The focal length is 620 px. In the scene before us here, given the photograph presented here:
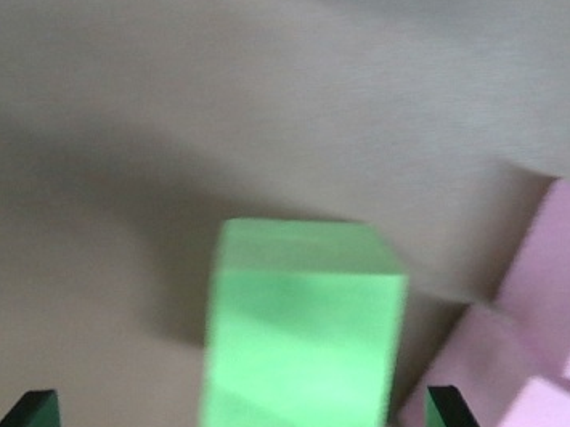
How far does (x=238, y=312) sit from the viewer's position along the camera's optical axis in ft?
0.657

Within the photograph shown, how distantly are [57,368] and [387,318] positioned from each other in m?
0.145

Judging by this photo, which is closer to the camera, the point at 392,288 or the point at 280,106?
the point at 392,288

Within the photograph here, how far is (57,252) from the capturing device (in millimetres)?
250

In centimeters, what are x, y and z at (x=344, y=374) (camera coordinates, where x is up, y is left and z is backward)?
(-5.3, -2.0, -20.9)

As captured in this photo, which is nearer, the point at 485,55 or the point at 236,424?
the point at 236,424

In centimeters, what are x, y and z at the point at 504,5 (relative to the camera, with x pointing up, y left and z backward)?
(8.1, -8.6, -23.6)

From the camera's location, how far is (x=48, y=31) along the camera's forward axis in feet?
0.746

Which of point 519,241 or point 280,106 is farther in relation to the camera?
point 519,241

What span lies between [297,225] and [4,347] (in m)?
0.132

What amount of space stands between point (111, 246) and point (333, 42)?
0.119 metres

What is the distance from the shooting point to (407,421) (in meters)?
0.283

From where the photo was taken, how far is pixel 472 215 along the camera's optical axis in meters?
0.260

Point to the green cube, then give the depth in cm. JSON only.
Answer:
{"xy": [302, 331], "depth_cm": 20.4}

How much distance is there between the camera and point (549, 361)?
0.744 feet

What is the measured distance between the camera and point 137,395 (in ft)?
0.883

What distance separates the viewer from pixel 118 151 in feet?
0.791

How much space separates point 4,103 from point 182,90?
0.222ft
